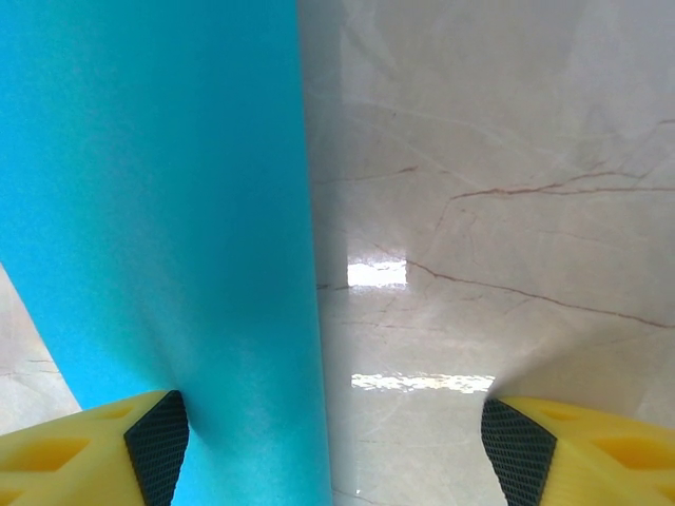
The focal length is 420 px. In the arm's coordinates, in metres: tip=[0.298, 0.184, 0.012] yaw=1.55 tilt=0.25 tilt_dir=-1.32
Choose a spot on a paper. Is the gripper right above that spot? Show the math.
Paper: pixel (158, 211)
Spot straight below the gripper: (344, 394)
Error right in the image ~ -0.033 m
Error up in the image ~ 0.046 m
Image right, in the arm's axes = (cos(yaw), sin(yaw)) = (cos(1.55), sin(1.55)) = (0.021, 1.000)
Image up, in the arm's axes = (-sin(yaw), cos(yaw)) = (-1.000, 0.021)
Move = error right * image right + error up * image up = -0.033 * (0.021, 1.000) + 0.046 * (-1.000, 0.021) = (-0.047, -0.032) m
Goal = tip + move = (0.298, 0.184) + (-0.047, -0.032) = (0.251, 0.152) m
Distance to move = sqrt((-0.047)**2 + (-0.032)**2) = 0.057 m
Lined up (within 0.02 m)? 0.057 >= 0.02, so no
